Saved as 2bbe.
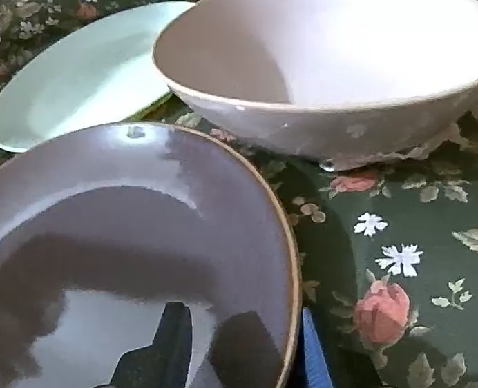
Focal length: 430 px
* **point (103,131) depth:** 19.7 cm
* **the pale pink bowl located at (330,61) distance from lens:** 22.8 cm
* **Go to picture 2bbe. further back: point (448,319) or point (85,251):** point (85,251)
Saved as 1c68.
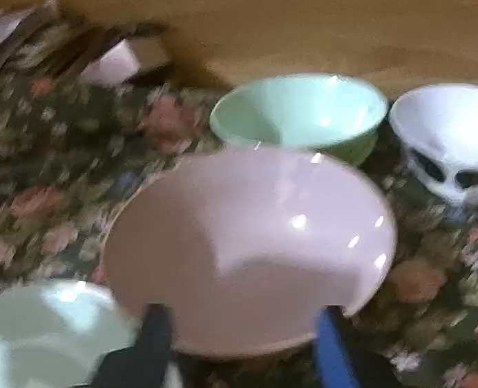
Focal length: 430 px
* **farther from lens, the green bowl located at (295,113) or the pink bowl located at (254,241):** the green bowl
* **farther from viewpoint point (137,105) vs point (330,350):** point (137,105)
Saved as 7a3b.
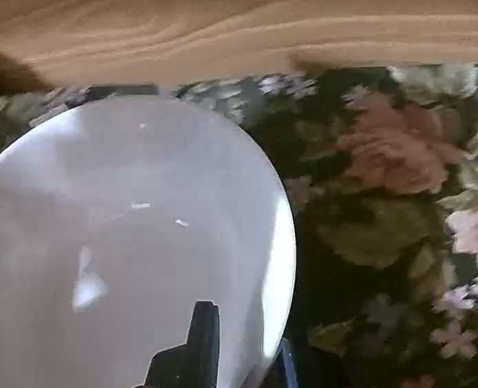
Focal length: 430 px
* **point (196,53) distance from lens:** 23.8 cm
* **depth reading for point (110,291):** 16.4 cm
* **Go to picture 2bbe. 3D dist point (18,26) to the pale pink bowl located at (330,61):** 29.1 cm
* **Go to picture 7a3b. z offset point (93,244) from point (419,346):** 4.1 cm
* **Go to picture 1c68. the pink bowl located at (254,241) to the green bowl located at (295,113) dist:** 16.8 cm
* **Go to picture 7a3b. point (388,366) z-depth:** 13.1 cm
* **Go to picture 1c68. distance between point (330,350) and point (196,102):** 32.6 cm
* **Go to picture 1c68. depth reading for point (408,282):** 24.9 cm
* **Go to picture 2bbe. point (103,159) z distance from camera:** 19.5 cm
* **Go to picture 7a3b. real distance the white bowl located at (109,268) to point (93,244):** 1.4 cm
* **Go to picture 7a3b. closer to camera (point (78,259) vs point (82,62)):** point (78,259)
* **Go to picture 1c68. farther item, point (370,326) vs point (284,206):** point (284,206)
